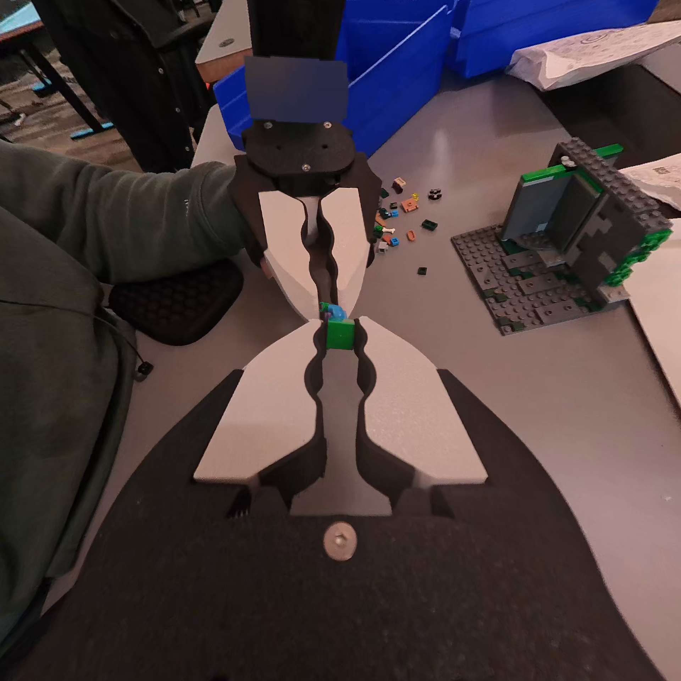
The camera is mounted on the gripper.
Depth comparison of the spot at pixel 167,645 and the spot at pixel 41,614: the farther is the spot at pixel 41,614.
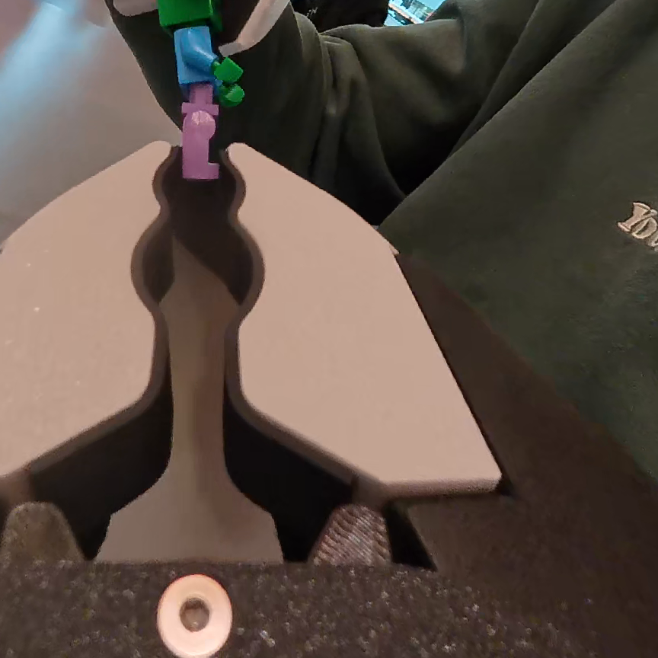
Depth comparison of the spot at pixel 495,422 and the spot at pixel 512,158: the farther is the spot at pixel 512,158.
